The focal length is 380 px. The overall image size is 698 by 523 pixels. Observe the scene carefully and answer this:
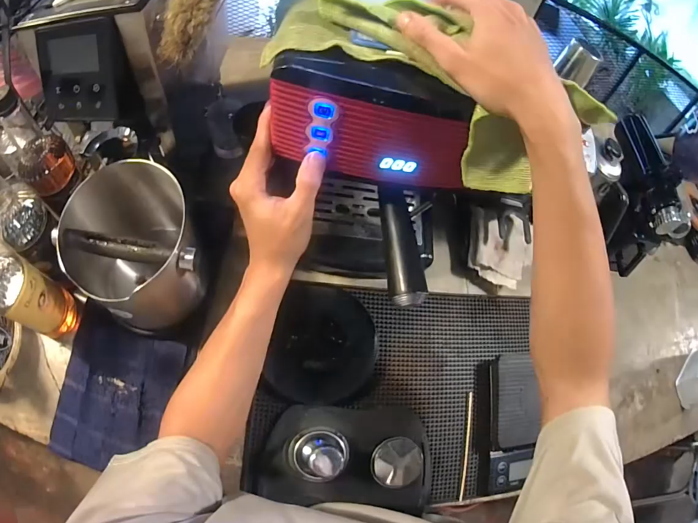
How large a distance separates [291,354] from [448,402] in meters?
0.22

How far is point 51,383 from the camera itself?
369 millimetres

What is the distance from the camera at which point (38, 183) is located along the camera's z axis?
1.008 ft

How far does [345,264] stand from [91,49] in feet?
1.34

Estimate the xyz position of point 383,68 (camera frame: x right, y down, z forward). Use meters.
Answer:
(0.029, -0.139, 0.247)

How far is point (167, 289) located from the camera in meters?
0.36

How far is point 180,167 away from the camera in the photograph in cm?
46.2

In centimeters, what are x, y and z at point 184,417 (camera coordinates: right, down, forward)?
(-16.0, 16.2, 33.2)

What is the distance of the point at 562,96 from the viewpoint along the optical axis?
215 millimetres

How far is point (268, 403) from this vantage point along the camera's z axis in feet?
1.40

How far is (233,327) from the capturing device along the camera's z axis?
340 millimetres

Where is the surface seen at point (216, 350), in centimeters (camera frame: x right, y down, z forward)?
(-12.6, 8.8, 34.1)

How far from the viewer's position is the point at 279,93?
25.7 centimetres

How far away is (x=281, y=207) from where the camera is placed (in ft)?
1.03
